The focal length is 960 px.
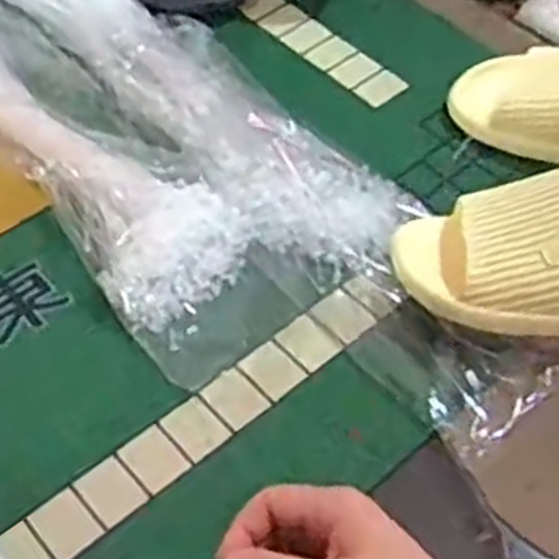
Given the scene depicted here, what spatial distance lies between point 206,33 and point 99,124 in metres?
0.125

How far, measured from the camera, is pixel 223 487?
0.571 metres

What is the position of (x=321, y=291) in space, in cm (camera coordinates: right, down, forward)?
(2.9, 0.8, 65.6)

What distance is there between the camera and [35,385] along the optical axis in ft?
2.076

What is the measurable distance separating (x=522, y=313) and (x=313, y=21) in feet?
1.198

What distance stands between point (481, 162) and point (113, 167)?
0.269 meters

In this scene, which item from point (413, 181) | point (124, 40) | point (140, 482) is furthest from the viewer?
point (124, 40)

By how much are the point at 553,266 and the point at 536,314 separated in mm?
32

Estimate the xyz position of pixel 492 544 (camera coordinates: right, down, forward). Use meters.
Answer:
(0.123, 0.152, 0.549)

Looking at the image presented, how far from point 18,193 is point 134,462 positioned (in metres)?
0.233

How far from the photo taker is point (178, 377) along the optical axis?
0.623m

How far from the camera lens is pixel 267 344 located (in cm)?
63.8

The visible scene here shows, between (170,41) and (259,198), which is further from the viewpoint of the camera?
(170,41)

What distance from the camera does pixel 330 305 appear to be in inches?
25.58

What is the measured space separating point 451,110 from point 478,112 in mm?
24

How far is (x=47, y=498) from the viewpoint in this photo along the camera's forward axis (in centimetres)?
58.3

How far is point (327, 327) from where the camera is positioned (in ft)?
2.103

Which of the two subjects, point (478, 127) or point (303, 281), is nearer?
point (303, 281)

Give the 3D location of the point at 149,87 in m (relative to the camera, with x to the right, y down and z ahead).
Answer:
(-0.100, -0.150, 0.748)

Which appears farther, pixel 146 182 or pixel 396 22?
pixel 396 22

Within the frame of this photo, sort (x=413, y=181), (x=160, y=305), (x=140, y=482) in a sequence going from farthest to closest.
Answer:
(x=413, y=181)
(x=160, y=305)
(x=140, y=482)

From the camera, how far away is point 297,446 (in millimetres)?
597

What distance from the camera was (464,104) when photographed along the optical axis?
731mm
